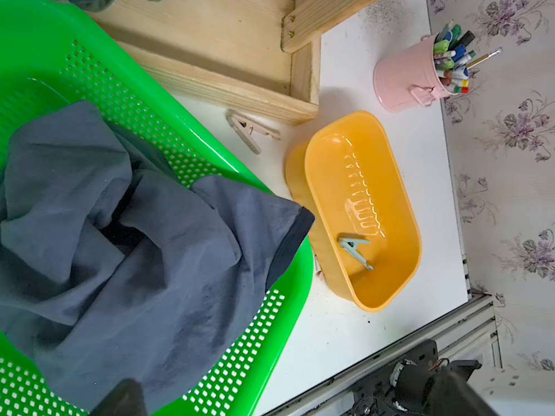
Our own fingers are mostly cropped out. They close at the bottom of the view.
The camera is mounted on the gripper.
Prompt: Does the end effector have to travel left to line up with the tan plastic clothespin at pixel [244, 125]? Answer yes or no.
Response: Yes.

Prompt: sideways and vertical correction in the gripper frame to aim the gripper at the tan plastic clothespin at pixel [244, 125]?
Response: 0.060 m left, then 0.064 m down.

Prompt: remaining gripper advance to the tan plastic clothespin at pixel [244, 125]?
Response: 0.395 m.

